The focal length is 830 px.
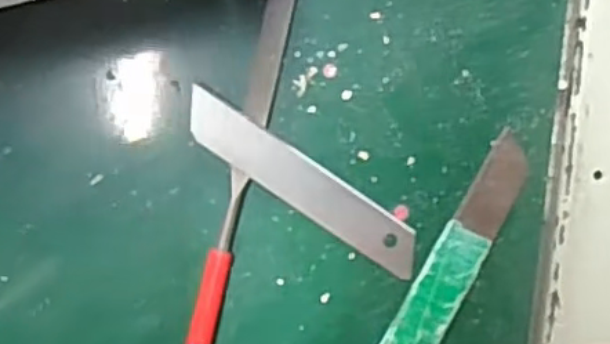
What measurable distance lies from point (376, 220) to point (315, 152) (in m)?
0.034

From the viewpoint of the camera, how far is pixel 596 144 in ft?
0.999

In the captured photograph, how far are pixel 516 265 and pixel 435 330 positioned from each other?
0.131 feet

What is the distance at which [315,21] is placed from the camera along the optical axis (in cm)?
30.4

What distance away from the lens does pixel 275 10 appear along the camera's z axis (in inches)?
11.90

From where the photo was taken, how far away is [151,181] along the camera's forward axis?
30.8 cm

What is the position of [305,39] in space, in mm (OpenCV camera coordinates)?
(0, -48, 304)

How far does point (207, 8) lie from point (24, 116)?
0.079 metres

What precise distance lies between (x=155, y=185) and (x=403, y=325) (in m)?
0.107

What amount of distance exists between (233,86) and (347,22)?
47 mm

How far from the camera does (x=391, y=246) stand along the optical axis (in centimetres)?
31.2

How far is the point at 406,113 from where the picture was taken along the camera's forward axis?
0.310 metres

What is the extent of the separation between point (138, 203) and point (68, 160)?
0.099 feet

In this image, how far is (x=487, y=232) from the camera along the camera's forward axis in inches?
12.30

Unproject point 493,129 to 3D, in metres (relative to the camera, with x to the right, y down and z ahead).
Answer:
(0.070, -0.016, 0.311)

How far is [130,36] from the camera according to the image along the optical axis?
1.001 feet

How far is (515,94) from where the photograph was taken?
31.0cm

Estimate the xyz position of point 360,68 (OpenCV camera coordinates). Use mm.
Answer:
(21, -38, 307)
